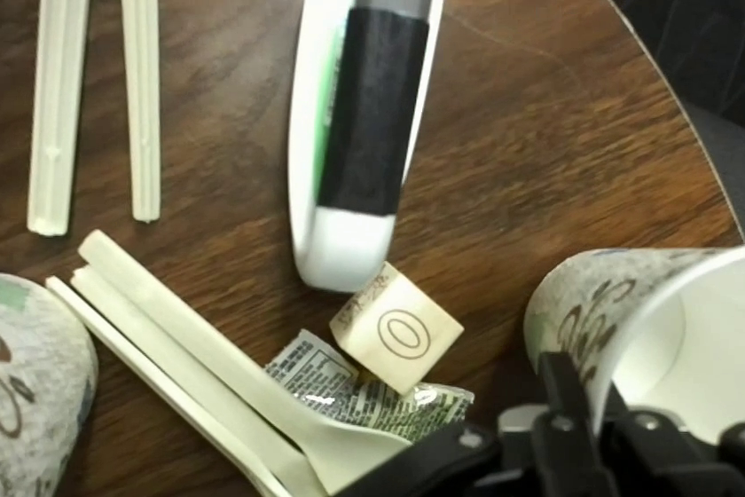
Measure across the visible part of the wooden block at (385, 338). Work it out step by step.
Real span ≈ 3.2 cm
Edges: (362, 366), (425, 293)
Apparent span = √((425 - 362)² + (366 - 293)²) = 96 px
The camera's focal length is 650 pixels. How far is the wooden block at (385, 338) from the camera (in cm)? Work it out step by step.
Distance = focal length · real span / apparent span = 650 · 3.2 / 96 = 21.7 cm
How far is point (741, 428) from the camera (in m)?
0.124
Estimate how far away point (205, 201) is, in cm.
21.9
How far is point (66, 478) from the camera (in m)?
0.227
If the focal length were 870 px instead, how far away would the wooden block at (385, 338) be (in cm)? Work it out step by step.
Distance = focal length · real span / apparent span = 870 · 3.2 / 96 = 29.0 cm
